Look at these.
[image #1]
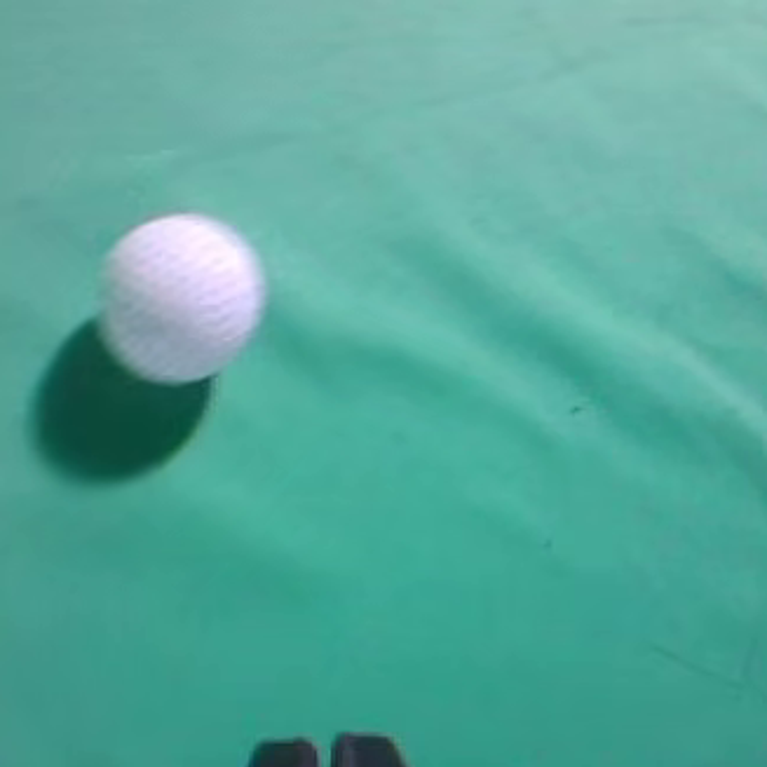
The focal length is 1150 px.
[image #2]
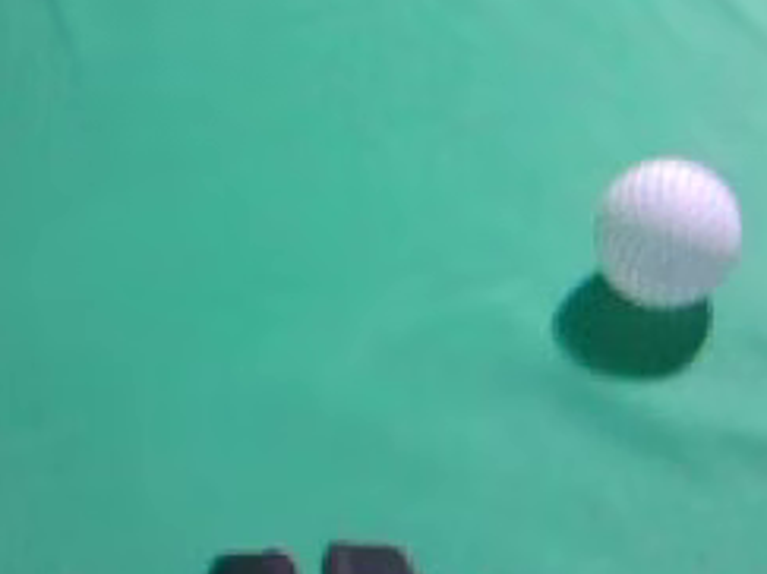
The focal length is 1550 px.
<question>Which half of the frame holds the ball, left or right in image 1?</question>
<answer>left</answer>
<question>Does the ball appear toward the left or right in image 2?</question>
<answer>right</answer>
